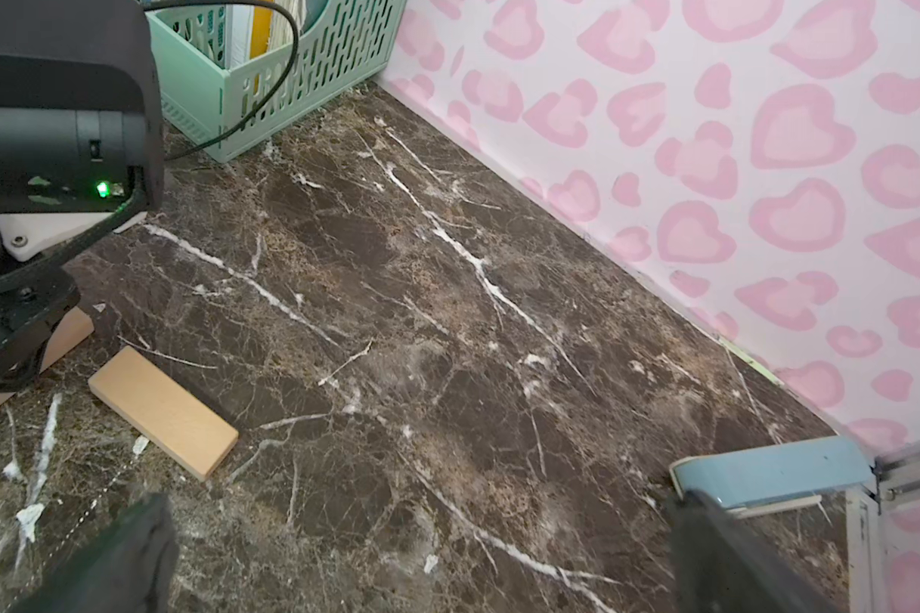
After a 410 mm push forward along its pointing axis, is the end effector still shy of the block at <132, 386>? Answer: nope
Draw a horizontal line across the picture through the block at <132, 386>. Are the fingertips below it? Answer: yep
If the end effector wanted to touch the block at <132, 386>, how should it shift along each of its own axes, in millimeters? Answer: left 178; down 129; forward 174
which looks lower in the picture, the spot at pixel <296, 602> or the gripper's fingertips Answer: the spot at pixel <296, 602>
